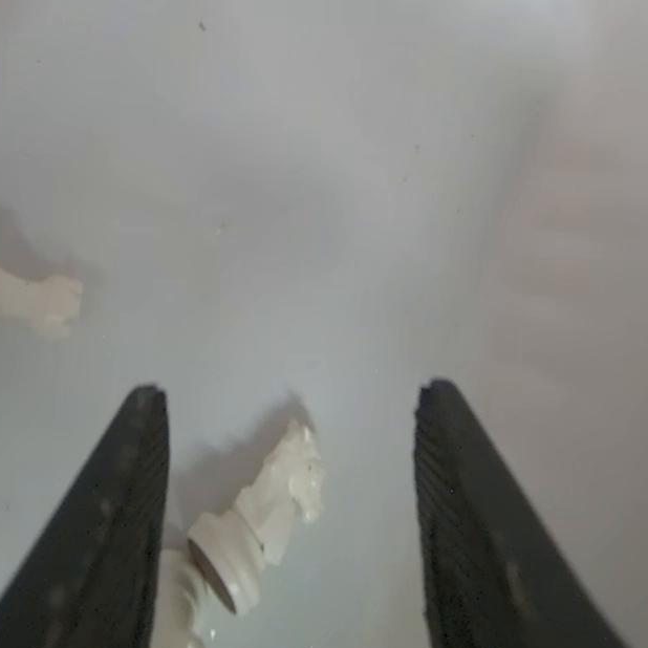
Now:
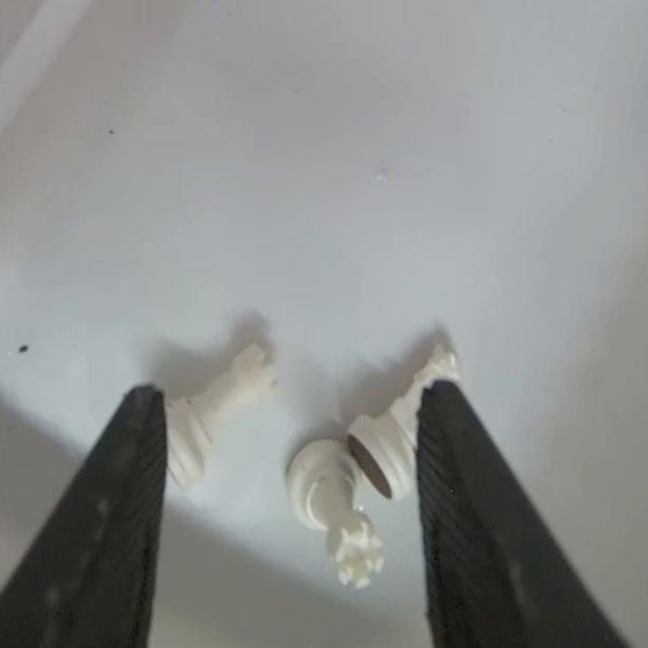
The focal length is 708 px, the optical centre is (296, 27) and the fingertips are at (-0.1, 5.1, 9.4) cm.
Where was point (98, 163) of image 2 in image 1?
out of view
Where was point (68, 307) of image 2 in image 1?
out of view
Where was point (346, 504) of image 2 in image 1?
[181, 625]
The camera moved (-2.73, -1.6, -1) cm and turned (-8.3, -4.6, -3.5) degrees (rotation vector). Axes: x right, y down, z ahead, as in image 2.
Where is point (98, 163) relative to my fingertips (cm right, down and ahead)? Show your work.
In image 1: out of view, so can't triangulate
Depth ≈ 16.0 cm
Right of the camera ≈ -4.5 cm
Down from the camera ≈ 2.9 cm
From the fingertips = (right, down, depth) − fingertips = (-4.5, 2.9, 16.0) − (-0.1, 5.1, 9.4) = (-4.4, -2.2, 6.6) cm
If I closed now, would that point be between the fingertips? no
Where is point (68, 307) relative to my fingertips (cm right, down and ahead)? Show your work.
In image 1: out of view, so can't triangulate
Depth ≈ 15.8 cm
Right of the camera ≈ -5.1 cm
Down from the camera ≈ 5.9 cm
From the fingertips = (right, down, depth) − fingertips = (-5.1, 5.9, 15.8) − (-0.1, 5.1, 9.4) = (-5.0, 0.8, 6.4) cm
If I closed now, would that point be between the fingertips? no
